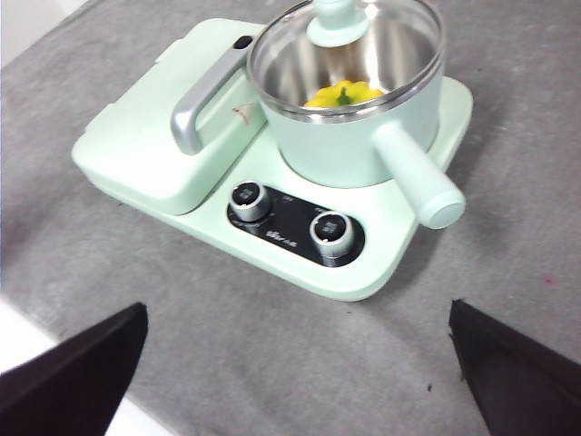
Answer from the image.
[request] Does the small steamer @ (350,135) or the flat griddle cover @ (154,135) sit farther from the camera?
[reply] flat griddle cover
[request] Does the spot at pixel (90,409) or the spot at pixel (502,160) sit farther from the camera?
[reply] spot at pixel (502,160)
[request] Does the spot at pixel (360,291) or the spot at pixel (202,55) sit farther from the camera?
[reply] spot at pixel (202,55)
